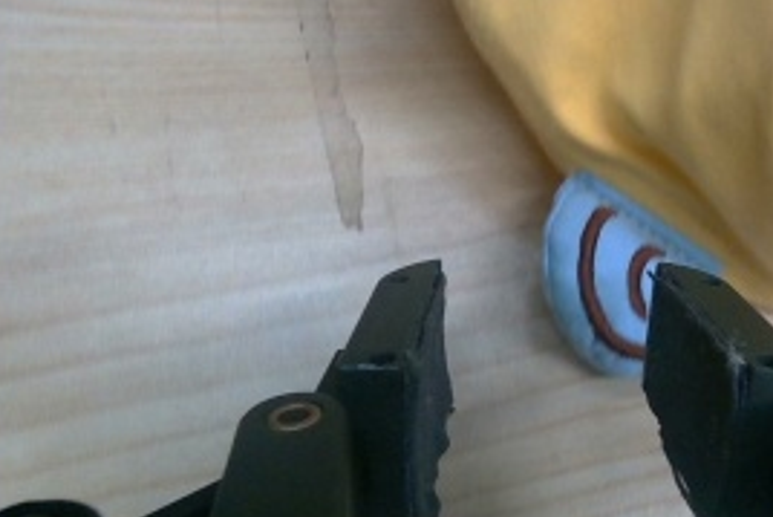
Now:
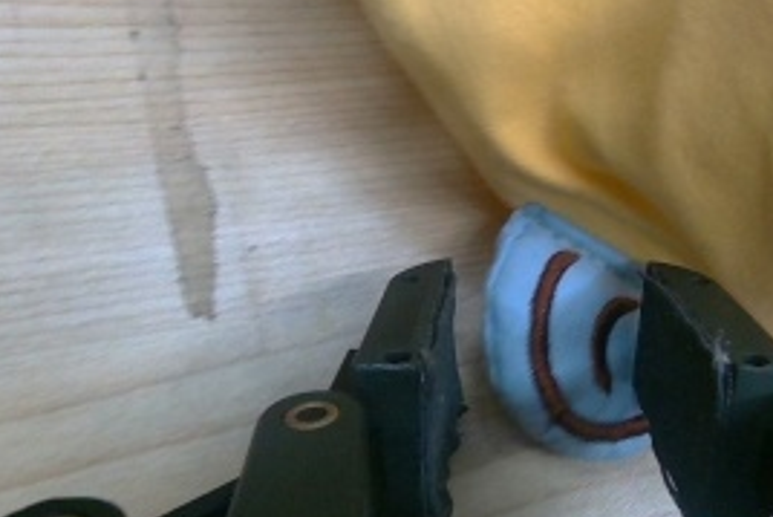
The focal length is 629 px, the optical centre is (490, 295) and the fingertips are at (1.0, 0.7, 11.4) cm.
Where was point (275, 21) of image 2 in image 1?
[403, 19]
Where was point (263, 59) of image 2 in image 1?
[395, 46]
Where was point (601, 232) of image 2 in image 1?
[635, 194]
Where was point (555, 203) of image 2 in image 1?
[600, 169]
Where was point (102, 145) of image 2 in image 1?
[280, 104]
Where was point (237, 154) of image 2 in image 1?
[377, 113]
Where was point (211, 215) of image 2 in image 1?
[359, 154]
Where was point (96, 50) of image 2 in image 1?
[275, 38]
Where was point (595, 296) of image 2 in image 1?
[630, 240]
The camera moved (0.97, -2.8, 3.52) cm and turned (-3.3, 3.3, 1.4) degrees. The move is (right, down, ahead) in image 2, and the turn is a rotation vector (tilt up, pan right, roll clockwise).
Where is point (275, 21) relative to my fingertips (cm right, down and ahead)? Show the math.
In image 1: (403, 19)
Lens distortion: small
With the camera's turn undone = (403, 19) rotated by (3.3, -3.3, -1.4) degrees = (355, -26)
Parallax in x = 355 - 275 = 80 px
Pixels from centre = 355 - 490 = -135 px
Depth = (focal length · move right - pixels from centre · move ahead) / parallax = (629 · 0.97 - (-135) · 3.52) / 80 = (610.13 - (-475.2)) / 80 = 1085.33 / 80 = 13.6 cm
Right of the camera = (x - centre x) · depth / focal length = (275 - 490) · 13.6 / 629 = -4.6 cm
Down from the camera = (y - centre y) · depth / focal length = (21 - 295) · 13.6 / 629 = -5.9 cm
Offset = (right, down, depth) - fingertips = (-4.6, -5.9, 13.6) - (1.0, 0.7, 11.4) = (-5.6, -6.6, 2.2) cm
Between the fingers? no
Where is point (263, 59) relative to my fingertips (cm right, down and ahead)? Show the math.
In image 1: (395, 46)
Lens distortion: small
With the camera's turn undone = (395, 46) rotated by (3.3, -3.3, -1.4) degrees = (348, 3)
Parallax in x = 348 - 263 = 85 px
Pixels from centre = 348 - 490 = -142 px
Depth = (focal length · move right - pixels from centre · move ahead) / parallax = (629 · 0.97 - (-142) · 3.52) / 85 = (610.13 - (-499.84)) / 85 = 1109.97 / 85 = 13.1 cm
Right of the camera = (x - centre x) · depth / focal length = (263 - 490) · 13.1 / 629 = -4.7 cm
Down from the camera = (y - centre y) · depth / focal length = (59 - 295) · 13.1 / 629 = -4.9 cm
Offset = (right, down, depth) - fingertips = (-4.7, -4.9, 13.1) - (1.0, 0.7, 11.4) = (-5.7, -5.6, 1.7) cm
Between the fingers? no
